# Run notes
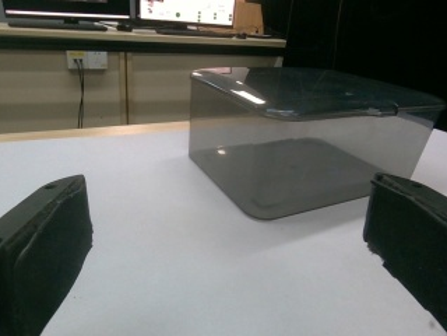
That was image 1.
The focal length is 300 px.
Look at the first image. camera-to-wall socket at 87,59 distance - 50.1 inches
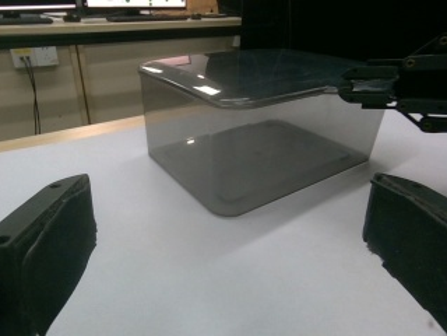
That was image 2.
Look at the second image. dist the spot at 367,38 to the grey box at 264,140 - 48.5 inches
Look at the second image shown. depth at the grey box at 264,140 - 9.4 inches
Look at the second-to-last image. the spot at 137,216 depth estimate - 10.1 inches
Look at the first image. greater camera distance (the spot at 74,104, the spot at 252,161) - the spot at 74,104
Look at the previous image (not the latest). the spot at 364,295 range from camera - 8.3 inches
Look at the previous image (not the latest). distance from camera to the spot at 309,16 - 54.3 inches
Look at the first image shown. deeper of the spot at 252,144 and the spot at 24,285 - the spot at 252,144
